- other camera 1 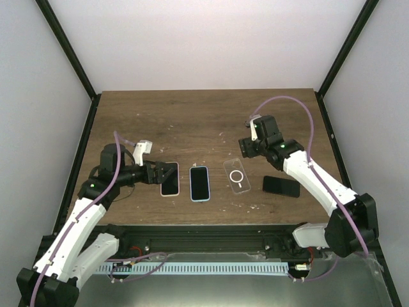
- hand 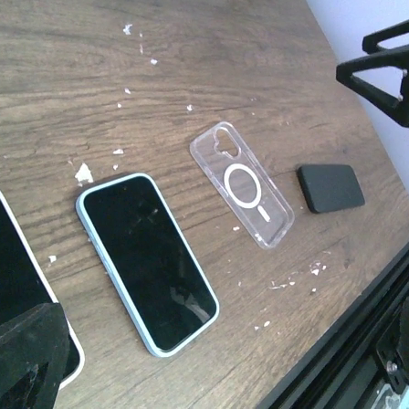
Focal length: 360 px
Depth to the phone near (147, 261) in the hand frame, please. 30.4 cm.
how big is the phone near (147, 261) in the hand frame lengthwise 15.2 cm.
